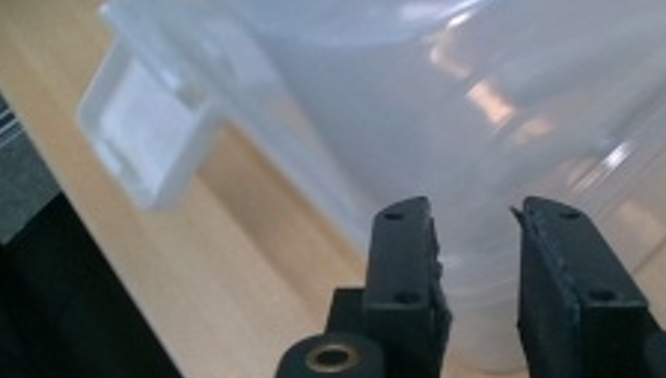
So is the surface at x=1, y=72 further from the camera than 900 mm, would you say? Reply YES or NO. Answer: NO.
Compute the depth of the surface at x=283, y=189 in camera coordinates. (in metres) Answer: I'd say 0.310 m.
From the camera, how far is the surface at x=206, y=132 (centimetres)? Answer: I'd estimate 23.2 cm.
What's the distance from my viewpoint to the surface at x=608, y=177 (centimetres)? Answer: Somewhere near 15.2 cm.
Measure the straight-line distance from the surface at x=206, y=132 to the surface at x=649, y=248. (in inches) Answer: About 6.7 in, straight-line.
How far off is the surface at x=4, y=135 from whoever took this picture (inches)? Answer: Maybe 57.2 in.
